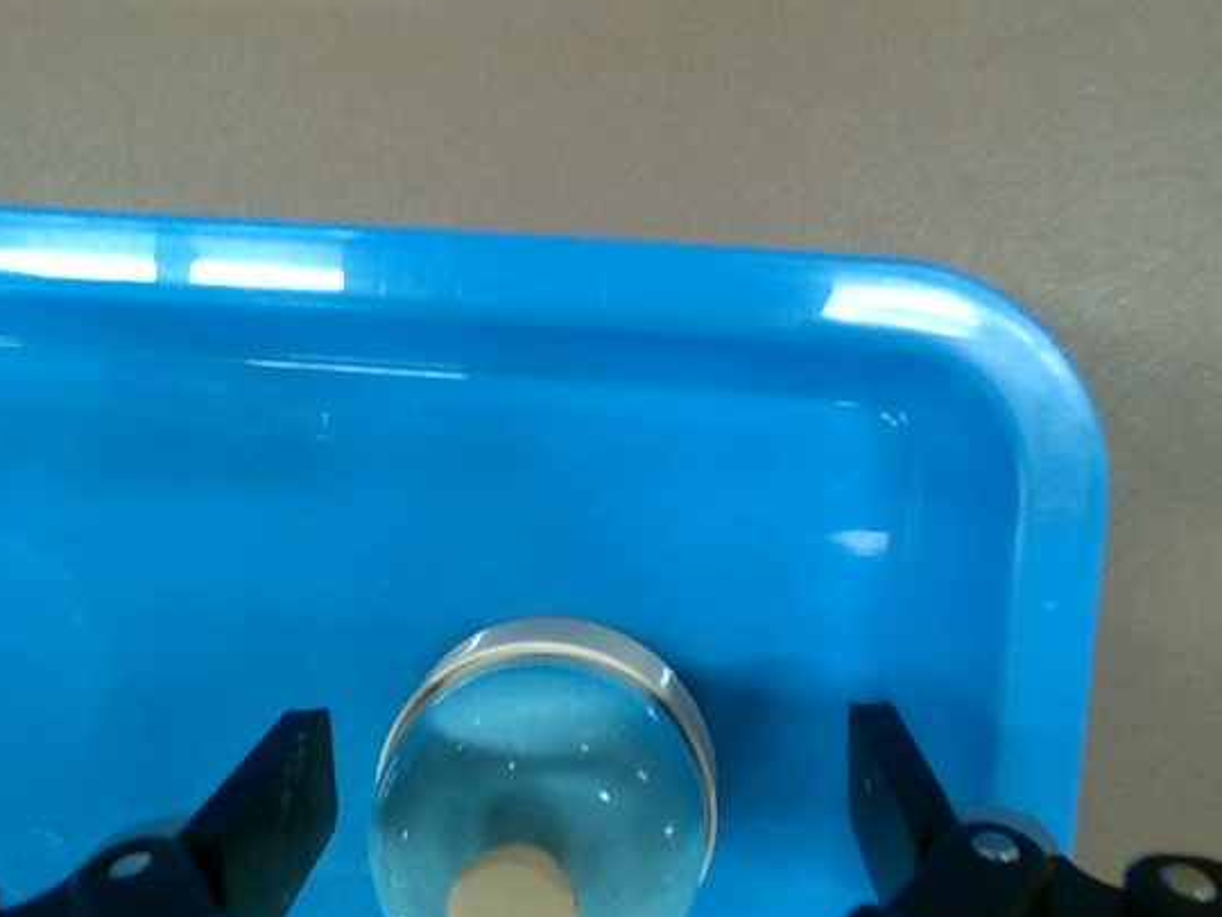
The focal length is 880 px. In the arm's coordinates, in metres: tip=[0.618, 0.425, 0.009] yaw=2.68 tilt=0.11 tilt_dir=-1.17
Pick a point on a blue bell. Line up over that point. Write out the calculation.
Blue bell: at (546, 784)
Spot straight below the gripper: (590, 721)
Gap right in the image ≈ -0.004 m
Gap up in the image ≈ -0.001 m
Image right, in the arm's axes = (cos(yaw), sin(yaw)) = (cos(2.68), sin(2.68)) = (-0.895, 0.445)
Image up, in the arm's axes = (-sin(yaw), cos(yaw)) = (-0.445, -0.895)
Move = gap right * image right + gap up * image up = -0.004 * (-0.895, 0.445) + (-0.001) * (-0.445, -0.895) = (0.004, -0.001) m
Goal = tip + move = (0.618, 0.425) + (0.004, -0.001) = (0.622, 0.424) m
Length of the move = sqrt(0.004^2 + (-0.001)^2) = 0.004 m
Lined up before the move (within 0.02 m)? 0.004 < 0.02, so yes
